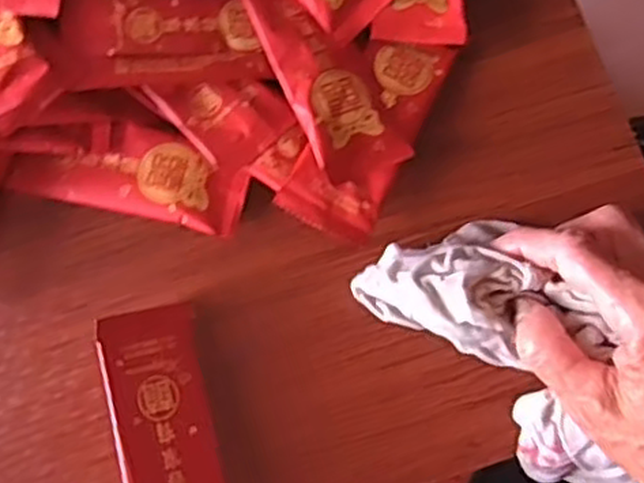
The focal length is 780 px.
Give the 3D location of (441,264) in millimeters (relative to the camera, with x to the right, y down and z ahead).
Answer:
(53, 9, 352)

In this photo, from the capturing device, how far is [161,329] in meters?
0.377

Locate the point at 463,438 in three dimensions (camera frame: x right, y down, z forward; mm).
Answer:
(67, 91, 390)

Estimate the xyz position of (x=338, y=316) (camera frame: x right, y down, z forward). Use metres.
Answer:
(0.008, 0.034, 0.390)

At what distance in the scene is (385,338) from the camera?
391 millimetres

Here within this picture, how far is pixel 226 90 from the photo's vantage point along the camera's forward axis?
0.391 m

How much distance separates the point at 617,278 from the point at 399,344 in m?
0.112

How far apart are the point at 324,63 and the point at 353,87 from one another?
1.9 cm

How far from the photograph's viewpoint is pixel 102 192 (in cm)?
38.7

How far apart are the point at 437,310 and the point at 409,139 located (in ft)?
0.309

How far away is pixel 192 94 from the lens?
388 mm

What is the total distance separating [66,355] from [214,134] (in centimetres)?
12.7

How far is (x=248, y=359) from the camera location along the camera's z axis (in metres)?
0.387

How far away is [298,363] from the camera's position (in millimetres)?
390

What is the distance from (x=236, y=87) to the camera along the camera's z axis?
0.391 meters

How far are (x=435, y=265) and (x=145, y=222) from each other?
0.146 metres

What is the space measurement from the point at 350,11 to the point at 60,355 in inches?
8.73

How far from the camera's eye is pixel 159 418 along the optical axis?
14.46 inches
